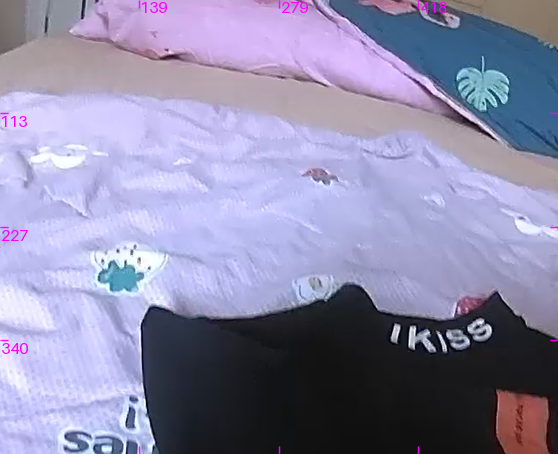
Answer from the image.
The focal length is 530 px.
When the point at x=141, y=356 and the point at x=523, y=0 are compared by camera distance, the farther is the point at x=523, y=0.
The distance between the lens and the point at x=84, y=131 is 614 mm.
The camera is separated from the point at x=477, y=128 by 1103 mm.
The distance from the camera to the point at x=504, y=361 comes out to 375 mm.
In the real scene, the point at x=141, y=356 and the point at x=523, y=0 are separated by 2850 mm, point to point.
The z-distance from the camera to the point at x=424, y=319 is 417 mm.
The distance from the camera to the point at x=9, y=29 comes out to 2883 mm.
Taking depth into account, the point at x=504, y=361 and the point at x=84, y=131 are 525 mm apart.
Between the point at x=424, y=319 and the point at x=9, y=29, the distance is 3360 mm.
